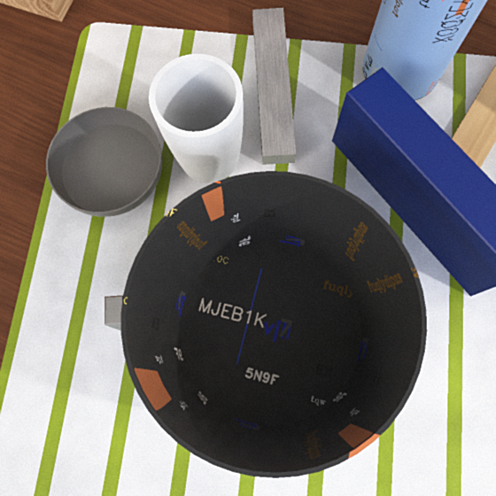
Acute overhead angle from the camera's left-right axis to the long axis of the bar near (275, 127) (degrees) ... 87
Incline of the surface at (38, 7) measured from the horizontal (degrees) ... 90
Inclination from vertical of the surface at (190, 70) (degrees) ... 1
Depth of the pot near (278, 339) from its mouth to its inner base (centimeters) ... 7.8
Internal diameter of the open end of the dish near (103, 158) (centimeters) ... 7.1
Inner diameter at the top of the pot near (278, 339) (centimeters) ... 13.4
